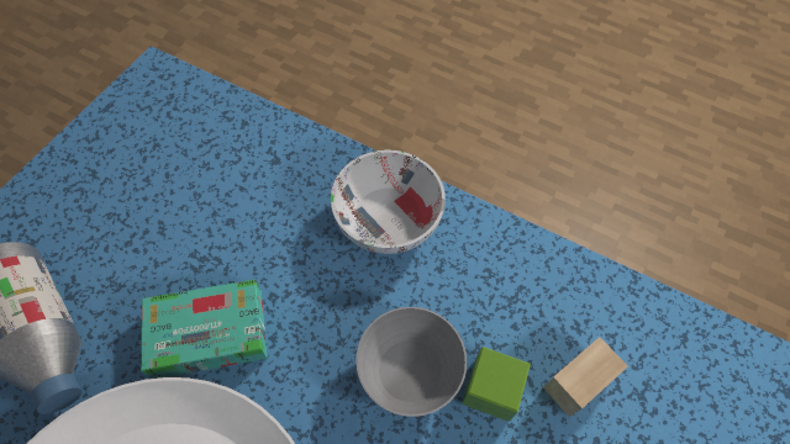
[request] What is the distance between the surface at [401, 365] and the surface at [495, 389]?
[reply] 7.9 cm
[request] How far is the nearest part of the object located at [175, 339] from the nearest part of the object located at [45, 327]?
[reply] 4.3 cm
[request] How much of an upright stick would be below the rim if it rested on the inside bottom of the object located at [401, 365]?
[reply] 3.3 cm
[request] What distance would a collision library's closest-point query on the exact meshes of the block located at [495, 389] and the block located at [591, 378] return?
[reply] 1.9 cm
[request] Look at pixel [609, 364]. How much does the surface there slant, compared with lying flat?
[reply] 0 degrees
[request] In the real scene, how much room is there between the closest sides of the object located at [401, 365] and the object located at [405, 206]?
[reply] 5.1 cm
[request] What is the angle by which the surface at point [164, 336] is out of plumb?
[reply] 90 degrees
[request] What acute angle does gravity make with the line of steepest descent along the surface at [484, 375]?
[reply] 90 degrees
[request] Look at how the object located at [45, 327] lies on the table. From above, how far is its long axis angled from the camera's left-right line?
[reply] 54 degrees
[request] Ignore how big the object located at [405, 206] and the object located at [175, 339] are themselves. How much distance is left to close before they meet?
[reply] 8.1 cm
